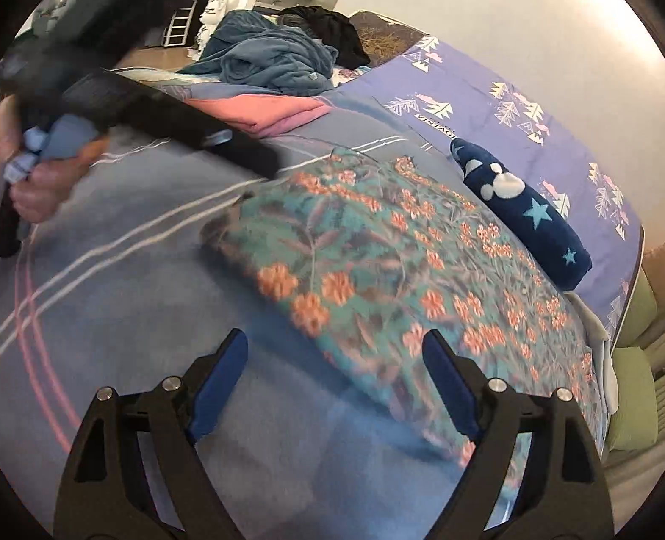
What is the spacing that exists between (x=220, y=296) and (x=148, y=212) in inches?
3.45

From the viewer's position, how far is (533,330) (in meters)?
0.211

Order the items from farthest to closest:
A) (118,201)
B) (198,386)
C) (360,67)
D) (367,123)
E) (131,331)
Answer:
1. (360,67)
2. (367,123)
3. (118,201)
4. (131,331)
5. (198,386)

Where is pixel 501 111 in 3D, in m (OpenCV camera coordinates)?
(0.705, -0.654, 0.763)

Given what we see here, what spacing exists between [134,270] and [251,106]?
1.309 feet

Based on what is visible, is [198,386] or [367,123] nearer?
[198,386]

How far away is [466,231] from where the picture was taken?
25.4 cm

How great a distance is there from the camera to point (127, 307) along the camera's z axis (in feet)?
0.320

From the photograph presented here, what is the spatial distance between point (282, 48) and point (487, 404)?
89.5 cm

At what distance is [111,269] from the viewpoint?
0.104 metres

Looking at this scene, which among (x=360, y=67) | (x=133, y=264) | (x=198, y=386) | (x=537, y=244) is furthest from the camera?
(x=360, y=67)

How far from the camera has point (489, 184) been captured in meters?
0.398

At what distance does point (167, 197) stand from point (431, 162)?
0.415 metres

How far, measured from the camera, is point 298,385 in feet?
0.356

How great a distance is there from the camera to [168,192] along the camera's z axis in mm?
160

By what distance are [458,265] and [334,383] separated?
0.483ft

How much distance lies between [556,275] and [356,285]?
0.412 metres

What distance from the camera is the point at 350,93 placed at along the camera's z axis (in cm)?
66.1

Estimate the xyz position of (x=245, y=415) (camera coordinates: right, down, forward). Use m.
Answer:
(-0.036, 0.060, 0.091)

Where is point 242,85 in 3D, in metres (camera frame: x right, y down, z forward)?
(-0.263, -0.536, 0.587)

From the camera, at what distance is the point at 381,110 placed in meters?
0.603

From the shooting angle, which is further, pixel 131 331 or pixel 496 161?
pixel 496 161

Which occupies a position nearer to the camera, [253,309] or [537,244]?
[253,309]
